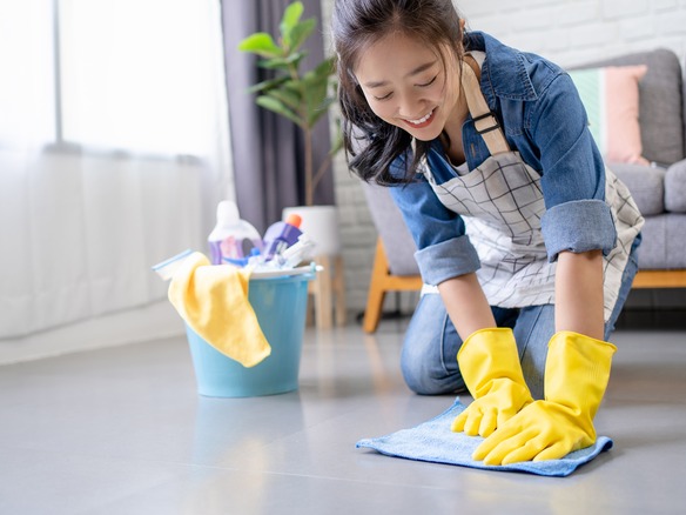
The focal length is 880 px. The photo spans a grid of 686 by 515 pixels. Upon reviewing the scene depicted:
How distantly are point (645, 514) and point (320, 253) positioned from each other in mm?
2160

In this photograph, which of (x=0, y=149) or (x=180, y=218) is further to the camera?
(x=180, y=218)

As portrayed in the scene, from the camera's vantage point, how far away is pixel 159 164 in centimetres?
283

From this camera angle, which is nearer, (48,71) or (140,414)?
(140,414)

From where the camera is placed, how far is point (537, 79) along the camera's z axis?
4.09 ft

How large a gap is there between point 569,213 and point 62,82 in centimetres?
178

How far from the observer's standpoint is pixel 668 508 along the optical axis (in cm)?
85

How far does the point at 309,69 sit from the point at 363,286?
881 millimetres

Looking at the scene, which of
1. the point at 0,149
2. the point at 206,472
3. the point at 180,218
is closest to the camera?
the point at 206,472

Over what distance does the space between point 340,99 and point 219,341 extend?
20.3 inches

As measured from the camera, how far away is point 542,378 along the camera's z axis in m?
1.44

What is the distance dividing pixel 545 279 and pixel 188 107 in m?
1.73

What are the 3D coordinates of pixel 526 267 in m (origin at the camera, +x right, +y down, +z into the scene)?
(0.34, 0.02, 1.63)

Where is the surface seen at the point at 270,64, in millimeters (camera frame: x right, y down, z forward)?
(-241, -646, 2932)

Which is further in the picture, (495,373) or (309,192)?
(309,192)

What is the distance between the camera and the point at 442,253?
4.58 ft

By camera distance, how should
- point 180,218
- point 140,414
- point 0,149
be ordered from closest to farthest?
point 140,414 → point 0,149 → point 180,218

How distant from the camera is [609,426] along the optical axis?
1246 mm

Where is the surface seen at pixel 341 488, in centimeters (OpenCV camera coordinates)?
(0, 26, 99)

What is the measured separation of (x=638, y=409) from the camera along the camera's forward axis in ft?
4.45

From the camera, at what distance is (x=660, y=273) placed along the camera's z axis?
2350mm

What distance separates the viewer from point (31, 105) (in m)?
2.38

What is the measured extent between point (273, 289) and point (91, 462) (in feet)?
1.72
